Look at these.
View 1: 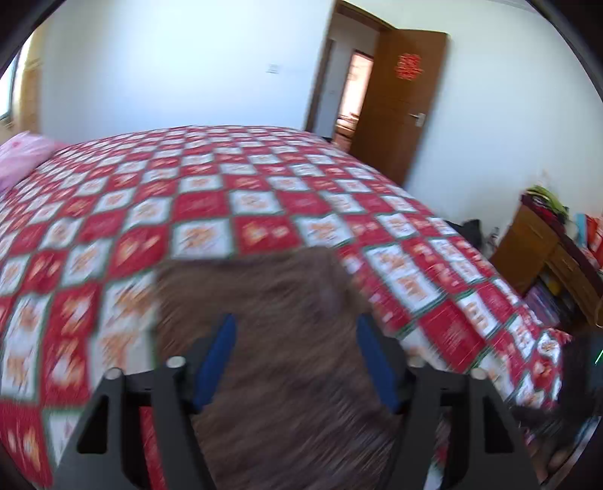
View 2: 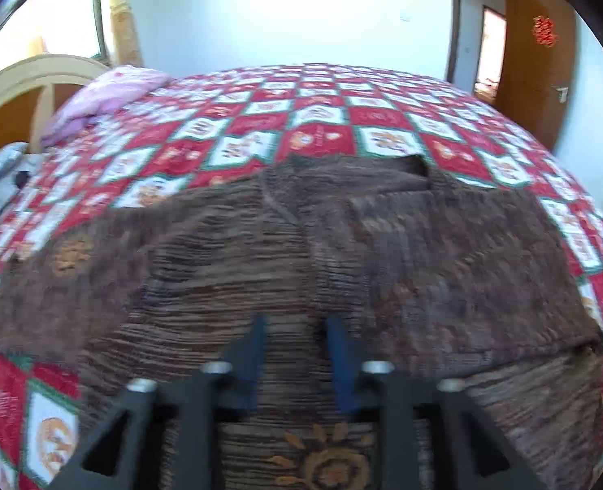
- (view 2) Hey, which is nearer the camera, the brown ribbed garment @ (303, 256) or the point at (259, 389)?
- the point at (259, 389)
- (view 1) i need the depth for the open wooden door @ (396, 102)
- ~1845 mm
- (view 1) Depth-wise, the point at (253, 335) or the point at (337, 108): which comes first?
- the point at (253, 335)
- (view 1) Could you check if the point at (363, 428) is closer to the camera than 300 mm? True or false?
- true
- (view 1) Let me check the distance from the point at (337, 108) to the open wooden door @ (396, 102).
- ~2074 mm
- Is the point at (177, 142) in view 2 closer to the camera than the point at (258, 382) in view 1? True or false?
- false
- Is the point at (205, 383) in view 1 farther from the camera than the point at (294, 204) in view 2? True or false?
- false
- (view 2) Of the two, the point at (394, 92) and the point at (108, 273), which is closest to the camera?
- the point at (108, 273)
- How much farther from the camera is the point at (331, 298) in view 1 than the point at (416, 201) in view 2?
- 67 mm
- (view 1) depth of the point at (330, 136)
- ~3896 mm
